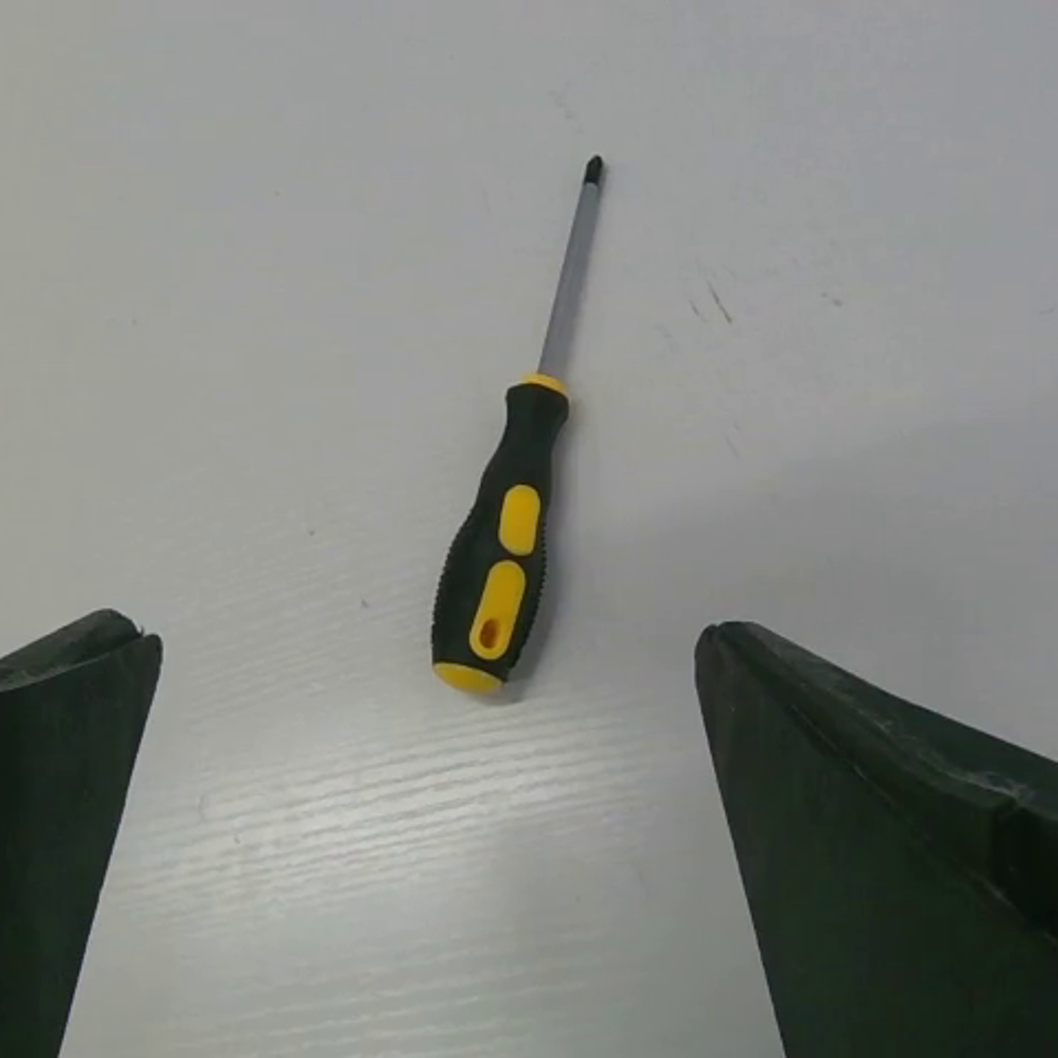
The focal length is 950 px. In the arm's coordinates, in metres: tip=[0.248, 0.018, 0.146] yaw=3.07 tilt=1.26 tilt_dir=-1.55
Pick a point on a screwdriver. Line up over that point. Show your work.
Screwdriver: pixel (494, 563)
Going straight down, the gripper lands at: (554, 761)
Offset right in the image ≈ -0.011 m
Offset up in the image ≈ 0.052 m
Image right, in the arm's axes = (cos(yaw), sin(yaw)) = (cos(3.07), sin(3.07)) = (-0.997, 0.072)
Image up, in the arm's axes = (-sin(yaw), cos(yaw)) = (-0.072, -0.997)
Move = offset right × image right + offset up × image up = -0.011 × (-0.997, 0.072) + 0.052 × (-0.072, -0.997) = (0.007, -0.053) m
Goal = tip + move = (0.248, 0.018) + (0.007, -0.053) = (0.255, -0.035) m
Distance to move = √(0.007² + (-0.053)²) = 0.053 m
Lined up to begin with (within 0.02 m)? 0.053 ≥ 0.02, so no
